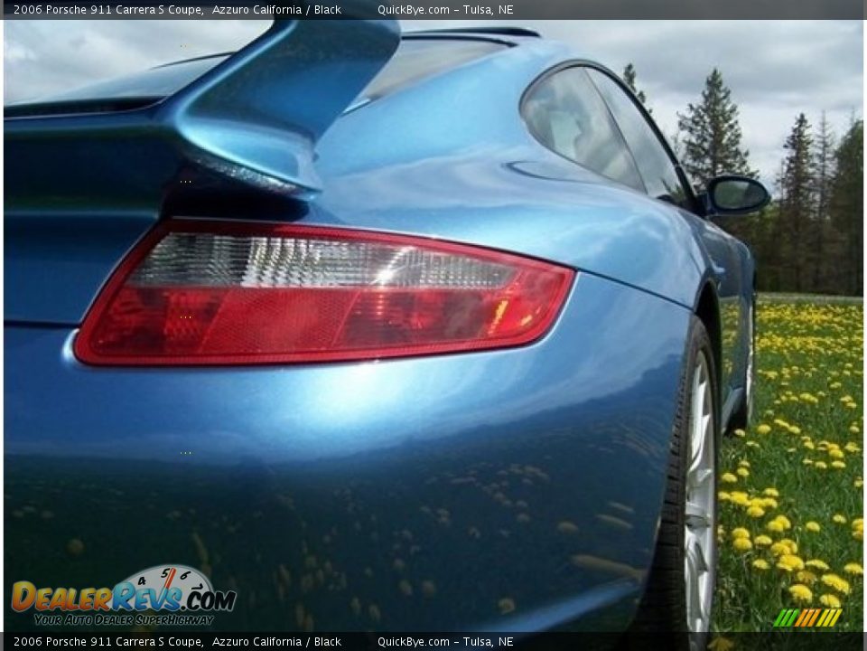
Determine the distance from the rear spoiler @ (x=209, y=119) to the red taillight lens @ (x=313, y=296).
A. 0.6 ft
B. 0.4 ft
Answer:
A.
